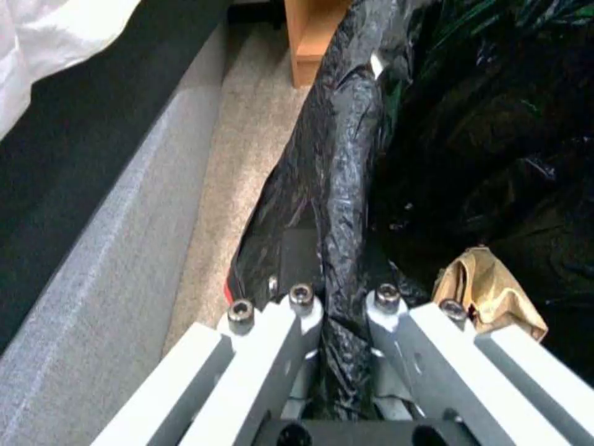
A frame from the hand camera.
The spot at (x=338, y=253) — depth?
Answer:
Estimated at 9.9 cm.
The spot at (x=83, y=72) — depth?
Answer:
Estimated at 30.2 cm.
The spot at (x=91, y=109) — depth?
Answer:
Estimated at 32.3 cm.
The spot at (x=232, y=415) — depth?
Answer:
Estimated at 6.0 cm.
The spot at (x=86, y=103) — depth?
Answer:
Estimated at 31.4 cm.
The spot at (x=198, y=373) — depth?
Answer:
Estimated at 7.0 cm.
